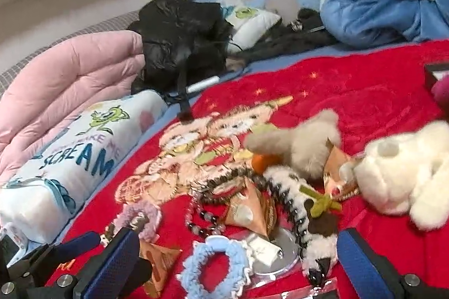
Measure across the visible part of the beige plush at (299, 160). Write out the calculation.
True size ≈ 4.9 cm
Edge pixels: (290, 128), (305, 178)
Apparent size = sqrt((305 - 290)^2 + (178 - 128)^2) = 52 px
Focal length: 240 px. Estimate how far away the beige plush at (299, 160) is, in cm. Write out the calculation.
Distance = focal length * true size / apparent size = 240 * 4.9 / 52 = 22.6 cm
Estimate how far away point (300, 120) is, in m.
0.362
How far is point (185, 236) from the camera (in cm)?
23.8
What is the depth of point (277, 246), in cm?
18.5
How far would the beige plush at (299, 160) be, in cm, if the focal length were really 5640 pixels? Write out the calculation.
Distance = focal length * true size / apparent size = 5640 * 4.9 / 52 = 531.5 cm
